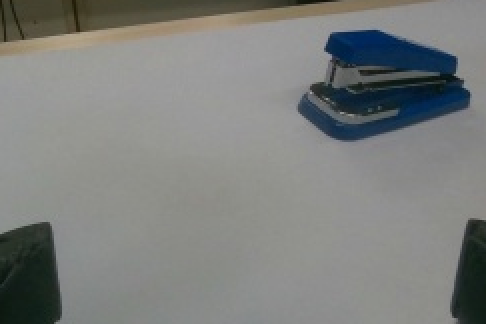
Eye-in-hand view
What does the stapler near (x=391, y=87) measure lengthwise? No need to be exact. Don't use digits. twelve centimetres
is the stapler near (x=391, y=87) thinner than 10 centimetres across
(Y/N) Y
